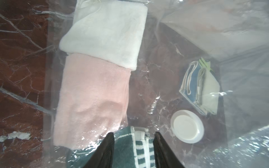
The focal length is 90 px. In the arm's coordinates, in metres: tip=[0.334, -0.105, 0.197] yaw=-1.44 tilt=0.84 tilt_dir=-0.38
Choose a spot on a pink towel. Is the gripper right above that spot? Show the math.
Pink towel: pixel (93, 94)
Spot straight below the gripper: (101, 118)
Offset right in the image: about -0.031 m
Offset up in the image: about 0.050 m
Image right, in the arm's axes = (cos(yaw), sin(yaw)) = (cos(-1.44), sin(-1.44)) = (0.130, -0.991)
Image up, in the arm's axes = (-sin(yaw), cos(yaw)) = (0.991, 0.130)
Move = offset right * image right + offset up * image up = -0.031 * (0.130, -0.991) + 0.050 * (0.991, 0.130) = (0.046, 0.037) m
Goal = tip + move = (0.334, -0.105) + (0.046, 0.037) = (0.380, -0.068) m
Length of the move = sqrt(0.046^2 + 0.037^2) = 0.059 m
Lined up (within 0.02 m)? 0.059 >= 0.02, so no
